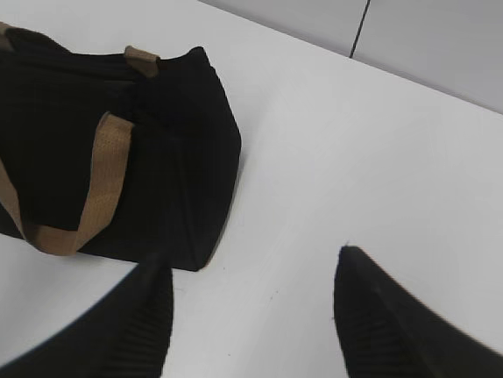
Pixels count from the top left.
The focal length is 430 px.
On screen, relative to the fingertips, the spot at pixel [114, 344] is lower.
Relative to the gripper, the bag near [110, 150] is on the left.
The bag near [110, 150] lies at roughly 0.312 m from the camera.
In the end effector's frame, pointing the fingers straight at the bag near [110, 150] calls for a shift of 0.101 m left and 0.027 m down.
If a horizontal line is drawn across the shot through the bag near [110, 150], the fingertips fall below it.
